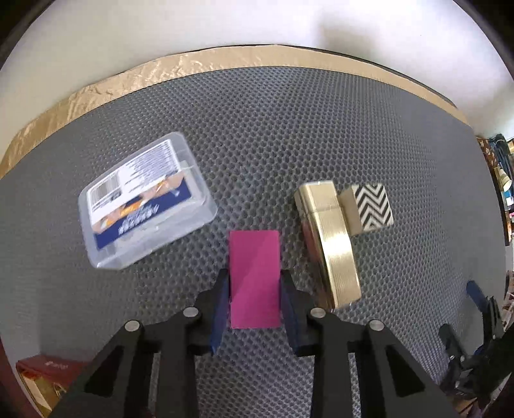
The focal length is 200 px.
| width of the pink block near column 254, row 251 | 0.028 metres |
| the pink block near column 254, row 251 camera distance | 0.110 metres |
